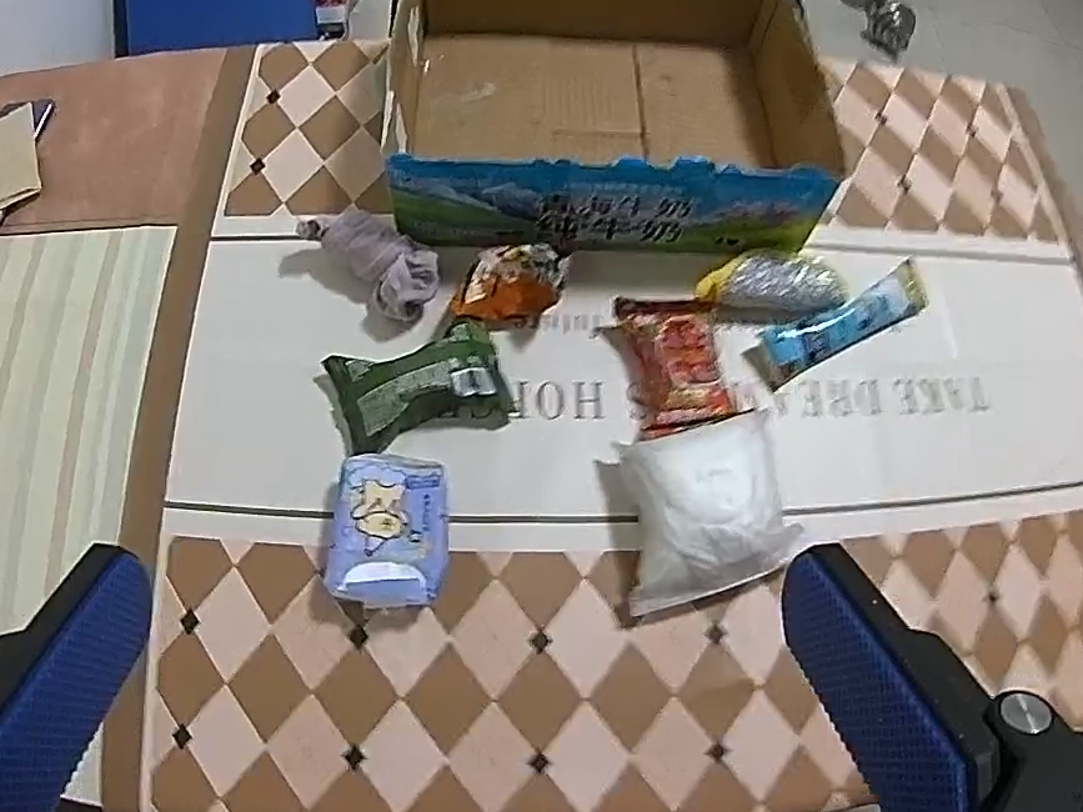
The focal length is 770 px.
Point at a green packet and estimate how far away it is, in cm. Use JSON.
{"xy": [456, 374], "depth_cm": 50.3}
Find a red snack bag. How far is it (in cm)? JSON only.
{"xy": [671, 335], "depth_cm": 52.6}
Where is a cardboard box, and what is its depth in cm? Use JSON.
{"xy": [587, 98], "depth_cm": 65.8}
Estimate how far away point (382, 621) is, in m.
0.471
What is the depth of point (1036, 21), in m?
1.813
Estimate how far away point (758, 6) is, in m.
0.637
